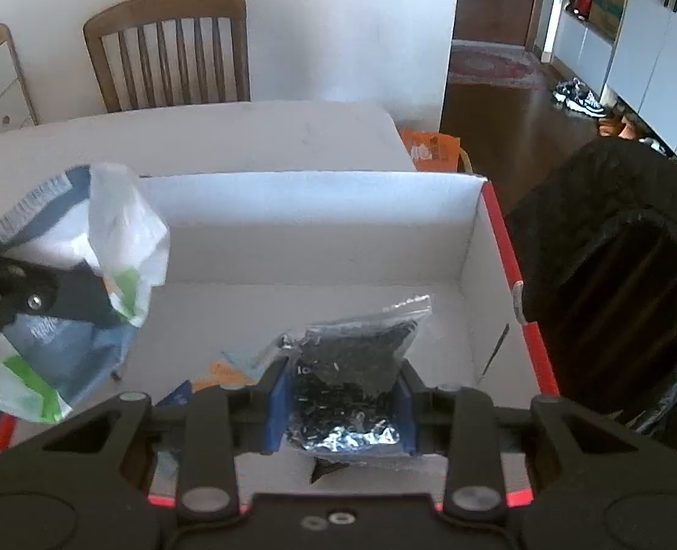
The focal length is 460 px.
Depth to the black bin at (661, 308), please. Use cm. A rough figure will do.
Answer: Looks like 50 centimetres.
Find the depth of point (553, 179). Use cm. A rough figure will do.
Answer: I'd estimate 61 centimetres.
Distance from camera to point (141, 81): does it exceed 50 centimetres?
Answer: Yes
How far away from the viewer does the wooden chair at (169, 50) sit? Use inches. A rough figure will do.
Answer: 43 inches from the camera.
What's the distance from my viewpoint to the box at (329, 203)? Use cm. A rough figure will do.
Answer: That's 32 centimetres.
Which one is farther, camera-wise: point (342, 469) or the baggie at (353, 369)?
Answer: Farther: point (342, 469)
